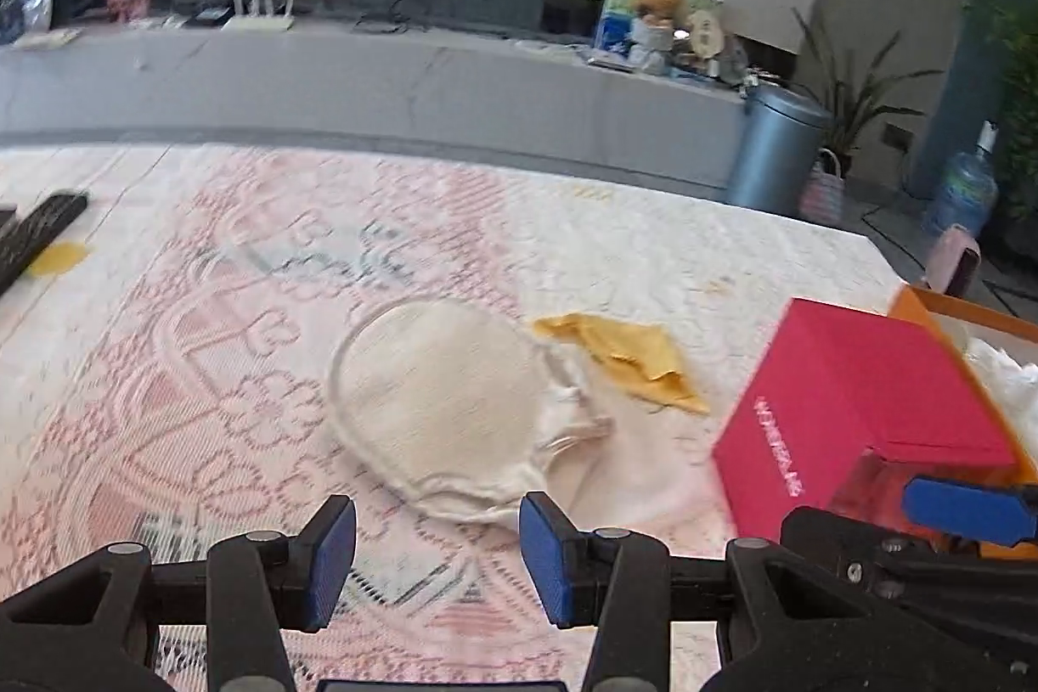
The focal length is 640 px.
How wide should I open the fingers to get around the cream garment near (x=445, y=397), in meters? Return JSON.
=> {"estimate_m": 0.15}
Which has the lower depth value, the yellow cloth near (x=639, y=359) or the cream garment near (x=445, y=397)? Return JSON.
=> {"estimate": "cream garment"}
